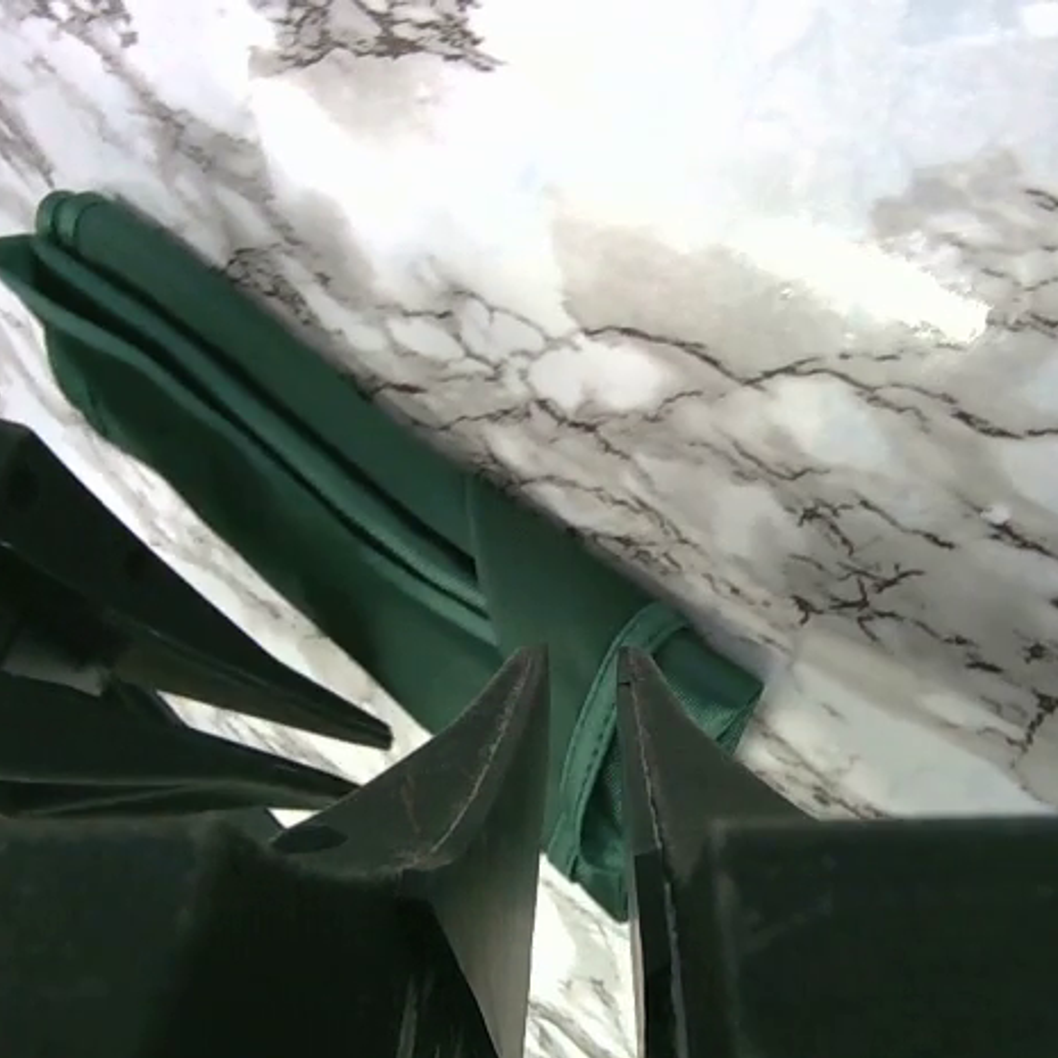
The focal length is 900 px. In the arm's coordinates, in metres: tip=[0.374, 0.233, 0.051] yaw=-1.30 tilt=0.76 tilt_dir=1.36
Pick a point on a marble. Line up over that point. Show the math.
Marble: at (908, 324)
Spot straight below the gripper: (700, 582)
Gap right in the image ≈ 0.033 m
Gap up in the image ≈ 0.056 m
Image right, in the arm's axes = (cos(yaw), sin(yaw)) = (cos(-1.30), sin(-1.30)) = (0.267, -0.964)
Image up, in the arm's axes = (-sin(yaw), cos(yaw)) = (0.964, 0.267)
Move = gap right × image right + gap up × image up = 0.033 × (0.267, -0.964) + 0.056 × (0.964, 0.267) = (0.063, -0.017) m
Goal = tip + move = (0.374, 0.233) + (0.063, -0.017) = (0.437, 0.216) m
Distance to move = √(0.063² + (-0.017)²) = 0.065 m
Already lined up (within 0.02 m)? 0.065 ≥ 0.02, so no
